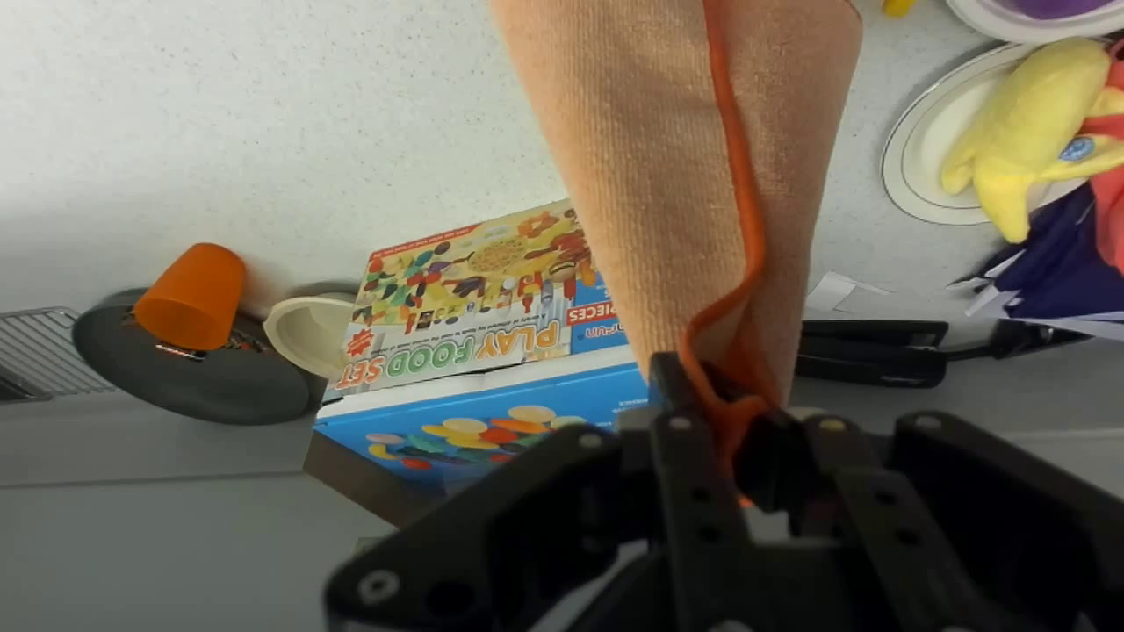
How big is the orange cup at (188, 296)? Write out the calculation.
True size ≈ 9.9 cm
Endpoints: (174, 345), (205, 243)
Size in pixels = √((205 - 174)² + (345 - 243)²) = 107 px
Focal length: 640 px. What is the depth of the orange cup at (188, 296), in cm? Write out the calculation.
Distance = focal length · true size / size in pixels = 640 · 9.9 / 107 = 59.2 cm
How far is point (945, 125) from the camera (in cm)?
44.2
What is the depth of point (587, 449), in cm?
11.7
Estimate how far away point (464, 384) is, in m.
0.454
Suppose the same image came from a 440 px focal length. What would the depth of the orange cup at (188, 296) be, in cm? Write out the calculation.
Distance = focal length · true size / size in pixels = 440 · 9.9 / 107 = 40.7 cm
